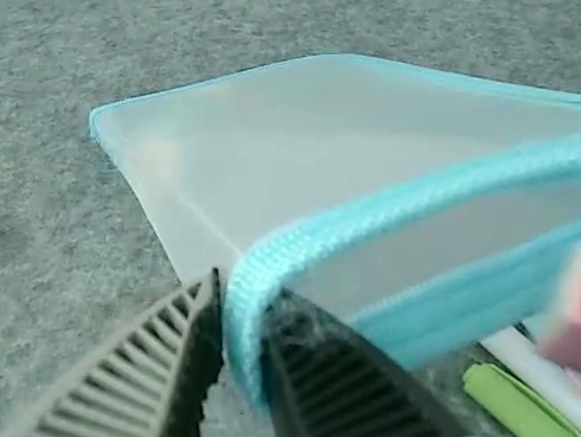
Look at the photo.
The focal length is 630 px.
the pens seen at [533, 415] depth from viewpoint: 0.21 metres
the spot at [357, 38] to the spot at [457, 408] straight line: 0.24 metres
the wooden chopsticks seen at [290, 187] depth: wooden chopsticks not visible
